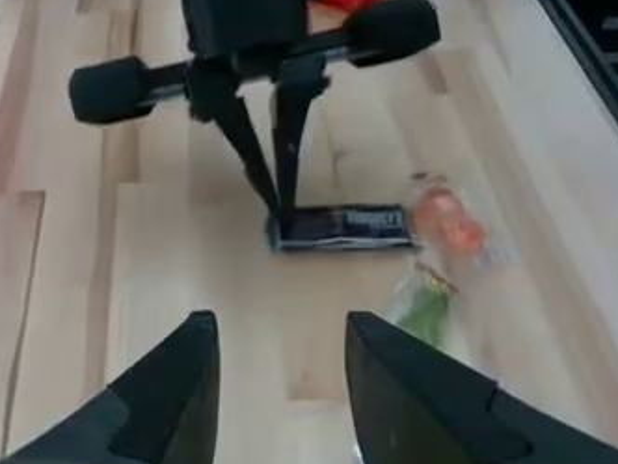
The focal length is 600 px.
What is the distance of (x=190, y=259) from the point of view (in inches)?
12.85

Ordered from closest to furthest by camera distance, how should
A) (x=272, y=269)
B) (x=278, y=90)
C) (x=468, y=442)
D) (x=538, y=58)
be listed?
(x=468, y=442) < (x=278, y=90) < (x=272, y=269) < (x=538, y=58)

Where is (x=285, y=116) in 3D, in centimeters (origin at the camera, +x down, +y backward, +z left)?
(-5.9, -30.8, 1.3)

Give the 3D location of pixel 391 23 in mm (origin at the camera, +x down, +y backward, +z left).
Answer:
(-101, -298, -39)

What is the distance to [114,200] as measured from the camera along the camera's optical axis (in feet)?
1.14

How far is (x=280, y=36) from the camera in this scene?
25.8 cm

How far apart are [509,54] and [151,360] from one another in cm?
42.7

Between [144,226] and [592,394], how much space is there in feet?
0.79

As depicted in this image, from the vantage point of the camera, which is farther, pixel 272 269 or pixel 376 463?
pixel 272 269

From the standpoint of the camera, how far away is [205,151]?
0.38 m

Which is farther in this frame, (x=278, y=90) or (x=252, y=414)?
(x=278, y=90)

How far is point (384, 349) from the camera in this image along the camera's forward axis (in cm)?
9.1

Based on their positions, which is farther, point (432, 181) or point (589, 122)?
point (589, 122)

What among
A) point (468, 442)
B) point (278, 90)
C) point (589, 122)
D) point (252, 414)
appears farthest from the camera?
point (589, 122)

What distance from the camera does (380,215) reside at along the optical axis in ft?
1.13

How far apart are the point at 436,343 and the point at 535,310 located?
57 millimetres

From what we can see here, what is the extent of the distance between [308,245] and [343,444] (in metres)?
0.10

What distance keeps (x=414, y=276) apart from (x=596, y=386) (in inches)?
3.80

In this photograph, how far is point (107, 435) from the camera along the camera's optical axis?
0.06 meters

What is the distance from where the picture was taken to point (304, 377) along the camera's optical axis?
0.29 meters

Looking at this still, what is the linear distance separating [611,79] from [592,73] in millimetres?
12

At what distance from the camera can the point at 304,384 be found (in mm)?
290

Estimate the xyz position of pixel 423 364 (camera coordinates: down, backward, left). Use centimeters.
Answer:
(1.8, -8.5, -1.5)
